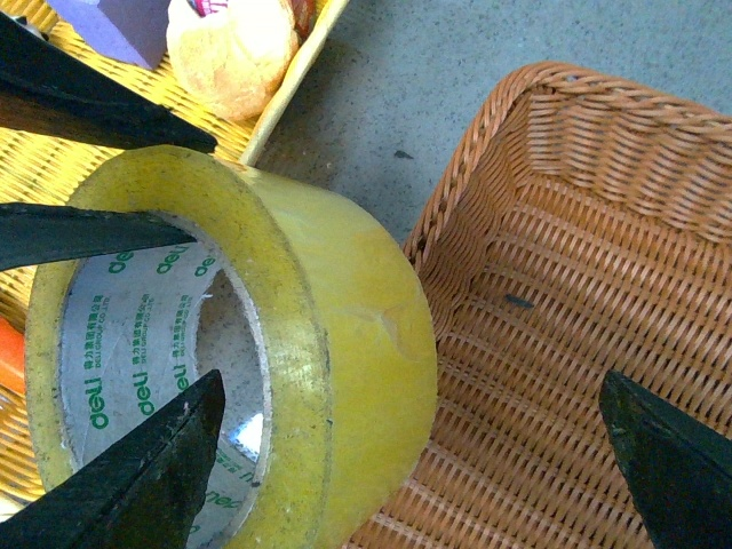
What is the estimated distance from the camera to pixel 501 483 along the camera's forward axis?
0.24 meters

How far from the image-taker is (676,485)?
77 mm

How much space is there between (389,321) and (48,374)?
0.10 metres

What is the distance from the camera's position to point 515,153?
0.881 ft

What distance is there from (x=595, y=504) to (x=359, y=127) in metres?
0.27

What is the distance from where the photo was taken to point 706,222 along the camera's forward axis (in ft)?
0.84

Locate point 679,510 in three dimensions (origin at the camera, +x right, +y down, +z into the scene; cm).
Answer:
(5.3, 3.9, 7.7)

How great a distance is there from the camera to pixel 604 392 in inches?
3.93

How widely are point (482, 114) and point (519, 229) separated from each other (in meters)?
0.07

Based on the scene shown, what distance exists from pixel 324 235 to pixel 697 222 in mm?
258

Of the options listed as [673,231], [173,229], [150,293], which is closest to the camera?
[173,229]

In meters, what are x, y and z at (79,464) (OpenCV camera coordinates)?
(-0.076, 0.049, 0.120)

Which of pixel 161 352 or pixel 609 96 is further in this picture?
pixel 609 96

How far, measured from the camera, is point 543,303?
0.26 meters

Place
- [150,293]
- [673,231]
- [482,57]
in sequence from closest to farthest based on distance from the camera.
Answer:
[150,293], [673,231], [482,57]

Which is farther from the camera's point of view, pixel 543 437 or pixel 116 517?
pixel 543 437

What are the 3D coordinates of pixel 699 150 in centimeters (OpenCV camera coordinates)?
(17.1, -6.7, 23.2)

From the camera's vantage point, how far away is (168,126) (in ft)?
0.35

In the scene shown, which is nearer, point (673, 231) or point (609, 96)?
point (609, 96)

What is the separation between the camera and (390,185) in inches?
12.16

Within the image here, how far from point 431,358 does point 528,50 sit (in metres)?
0.30

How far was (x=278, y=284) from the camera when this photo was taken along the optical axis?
8.6 cm

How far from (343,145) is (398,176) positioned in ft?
0.15
